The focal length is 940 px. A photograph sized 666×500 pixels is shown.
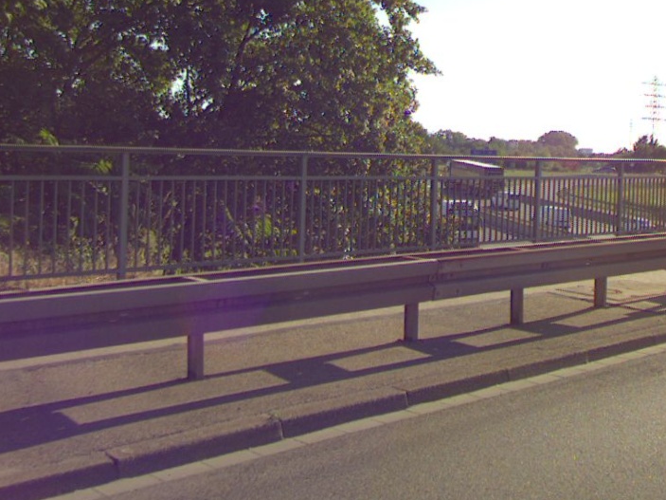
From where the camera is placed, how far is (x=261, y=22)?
48.4ft

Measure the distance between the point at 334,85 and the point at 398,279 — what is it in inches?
322

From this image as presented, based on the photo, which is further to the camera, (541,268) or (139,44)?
(139,44)

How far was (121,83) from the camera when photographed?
1409 cm

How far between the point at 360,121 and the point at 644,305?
691 cm

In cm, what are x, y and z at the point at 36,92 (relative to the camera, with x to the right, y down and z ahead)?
(-418, -214, 1307)

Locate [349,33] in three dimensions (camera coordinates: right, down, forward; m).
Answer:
(0.29, -3.67, 16.35)

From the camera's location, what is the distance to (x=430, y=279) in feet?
22.5

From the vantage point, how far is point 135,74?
16.3 m

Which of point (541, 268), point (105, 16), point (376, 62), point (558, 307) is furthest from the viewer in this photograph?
point (376, 62)

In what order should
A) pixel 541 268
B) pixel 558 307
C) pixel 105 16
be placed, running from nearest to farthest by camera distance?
pixel 541 268
pixel 558 307
pixel 105 16

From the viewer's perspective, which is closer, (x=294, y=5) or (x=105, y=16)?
(x=105, y=16)

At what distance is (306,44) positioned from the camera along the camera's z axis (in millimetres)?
15995

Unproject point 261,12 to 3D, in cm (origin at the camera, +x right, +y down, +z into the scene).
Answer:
(-115, -364, 1476)

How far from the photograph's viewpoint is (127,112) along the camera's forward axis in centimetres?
1309

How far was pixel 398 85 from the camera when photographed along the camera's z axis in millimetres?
16515

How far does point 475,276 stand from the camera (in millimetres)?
7187

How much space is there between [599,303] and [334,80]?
6.80 m

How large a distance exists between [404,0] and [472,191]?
9.83ft

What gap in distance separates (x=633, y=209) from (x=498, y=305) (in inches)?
312

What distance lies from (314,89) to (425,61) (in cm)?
194

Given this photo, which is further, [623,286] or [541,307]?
[623,286]

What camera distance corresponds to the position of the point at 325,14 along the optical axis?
50.2 feet
